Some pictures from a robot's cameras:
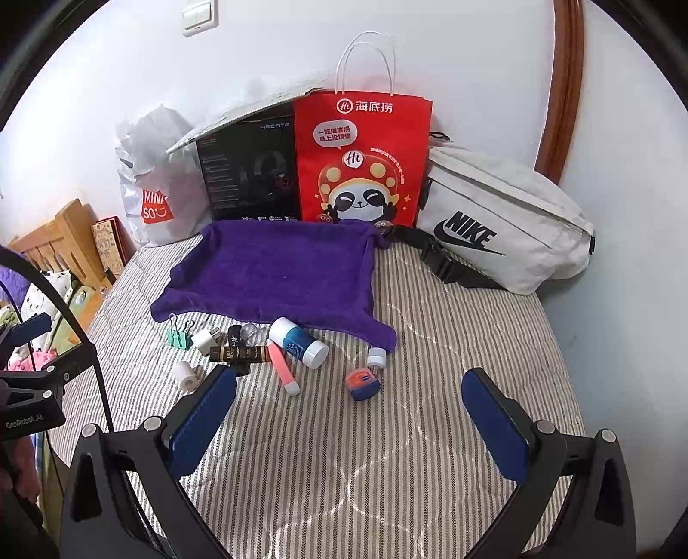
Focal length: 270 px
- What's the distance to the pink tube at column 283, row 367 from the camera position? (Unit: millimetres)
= 317
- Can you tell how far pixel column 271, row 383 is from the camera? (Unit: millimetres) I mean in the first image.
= 311
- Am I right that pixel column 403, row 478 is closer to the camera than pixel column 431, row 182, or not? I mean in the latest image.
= Yes.
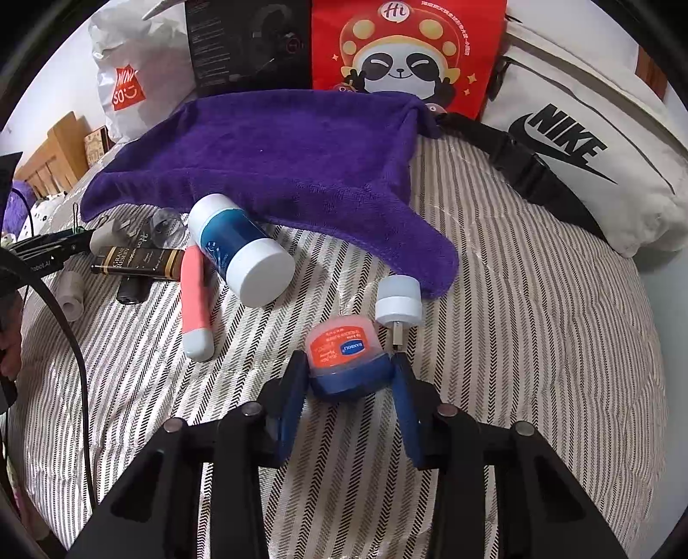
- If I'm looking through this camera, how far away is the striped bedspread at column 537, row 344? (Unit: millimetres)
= 133
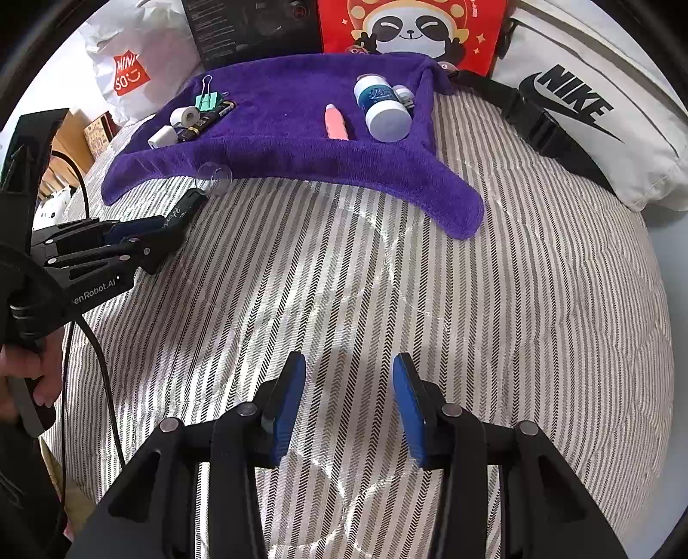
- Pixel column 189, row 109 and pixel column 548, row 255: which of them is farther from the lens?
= pixel column 189, row 109
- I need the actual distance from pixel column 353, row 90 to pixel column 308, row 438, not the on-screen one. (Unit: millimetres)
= 326
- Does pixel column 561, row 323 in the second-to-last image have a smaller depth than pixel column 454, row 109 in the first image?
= Yes.
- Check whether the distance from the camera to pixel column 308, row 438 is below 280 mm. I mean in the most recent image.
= Yes.
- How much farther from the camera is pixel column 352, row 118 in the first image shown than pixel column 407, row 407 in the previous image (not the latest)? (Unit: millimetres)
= 291
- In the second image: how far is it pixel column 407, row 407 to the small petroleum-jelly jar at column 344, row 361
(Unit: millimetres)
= 35
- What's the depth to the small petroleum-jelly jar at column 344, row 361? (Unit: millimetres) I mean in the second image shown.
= 107
